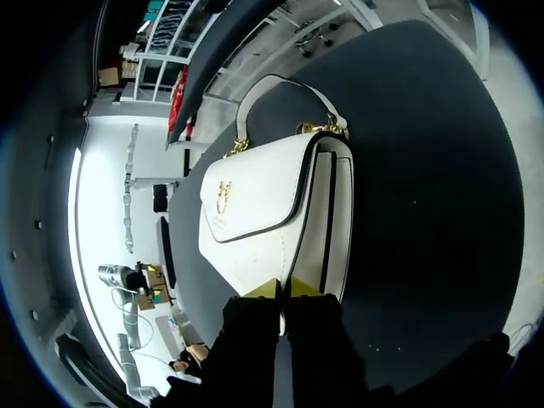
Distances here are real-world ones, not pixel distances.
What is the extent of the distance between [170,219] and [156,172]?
2.630m

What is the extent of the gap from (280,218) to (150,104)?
13.260 feet

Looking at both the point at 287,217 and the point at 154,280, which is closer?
the point at 287,217

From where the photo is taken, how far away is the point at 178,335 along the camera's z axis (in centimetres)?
235.8

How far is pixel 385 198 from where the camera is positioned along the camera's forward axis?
117mm

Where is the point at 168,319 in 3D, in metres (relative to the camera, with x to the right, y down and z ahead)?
(-2.074, 1.993, 2.366)

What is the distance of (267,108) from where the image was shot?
216 millimetres

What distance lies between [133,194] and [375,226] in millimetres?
3414

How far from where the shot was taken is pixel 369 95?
11.6 centimetres

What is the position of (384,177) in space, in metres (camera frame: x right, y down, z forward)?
(0.076, -0.025, 0.116)

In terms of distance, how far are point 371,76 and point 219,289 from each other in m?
0.430

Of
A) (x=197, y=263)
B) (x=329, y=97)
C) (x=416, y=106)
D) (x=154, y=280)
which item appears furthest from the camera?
(x=154, y=280)

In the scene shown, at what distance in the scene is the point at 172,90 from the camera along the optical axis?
2.368 m

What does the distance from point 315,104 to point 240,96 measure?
6.730 feet

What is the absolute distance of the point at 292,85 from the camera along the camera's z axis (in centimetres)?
18.0

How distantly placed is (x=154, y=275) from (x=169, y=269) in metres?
1.282

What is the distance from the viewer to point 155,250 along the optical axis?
2.480 meters

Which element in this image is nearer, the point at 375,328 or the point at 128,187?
the point at 375,328

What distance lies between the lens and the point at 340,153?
12.4 cm

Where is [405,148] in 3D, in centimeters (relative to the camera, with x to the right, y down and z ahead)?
(8.9, -4.5, 10.2)

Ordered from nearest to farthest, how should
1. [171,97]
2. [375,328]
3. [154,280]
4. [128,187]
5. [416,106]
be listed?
[416,106]
[375,328]
[128,187]
[154,280]
[171,97]

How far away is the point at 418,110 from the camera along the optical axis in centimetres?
8.8

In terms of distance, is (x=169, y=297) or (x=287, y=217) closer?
(x=287, y=217)
